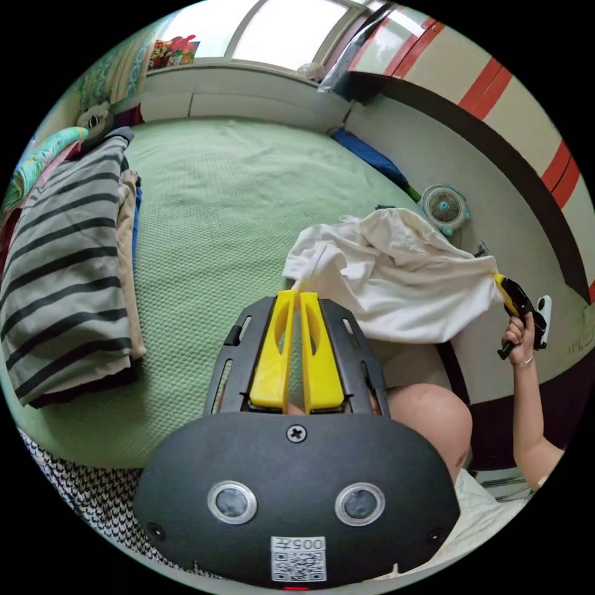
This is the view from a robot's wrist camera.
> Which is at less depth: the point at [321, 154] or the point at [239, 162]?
point at [239, 162]
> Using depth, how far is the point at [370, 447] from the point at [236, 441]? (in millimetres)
44
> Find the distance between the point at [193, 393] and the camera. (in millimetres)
199
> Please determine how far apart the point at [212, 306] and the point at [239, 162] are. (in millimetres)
511
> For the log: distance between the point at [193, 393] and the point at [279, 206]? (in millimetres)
433
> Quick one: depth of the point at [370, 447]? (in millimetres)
42
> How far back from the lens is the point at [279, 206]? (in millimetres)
400
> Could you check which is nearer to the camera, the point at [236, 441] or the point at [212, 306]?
point at [236, 441]
